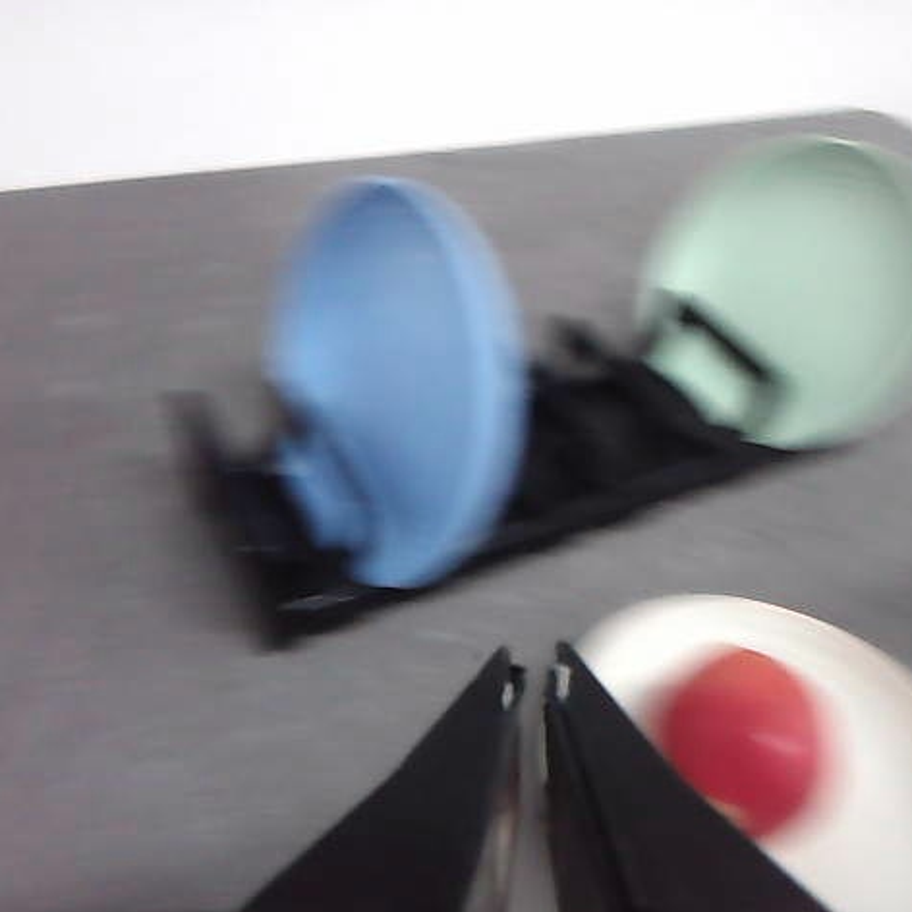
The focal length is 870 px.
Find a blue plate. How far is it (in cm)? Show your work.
Position in the image: (395, 348)
Endpoints: (373, 179), (421, 584)
Span in the image = sqrt((421 - 373)^2 + (584 - 179)^2) = 408 px
Real span: about 19.7 cm
Distance = focal length * real span / span in the image = 870 * 19.7 / 408 = 42.0 cm
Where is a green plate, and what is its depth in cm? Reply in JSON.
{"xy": [810, 252], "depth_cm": 58.5}
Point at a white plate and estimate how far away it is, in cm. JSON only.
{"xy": [909, 835], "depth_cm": 40.6}
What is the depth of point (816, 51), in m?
1.01
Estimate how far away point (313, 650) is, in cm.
44.3
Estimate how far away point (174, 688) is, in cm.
42.0
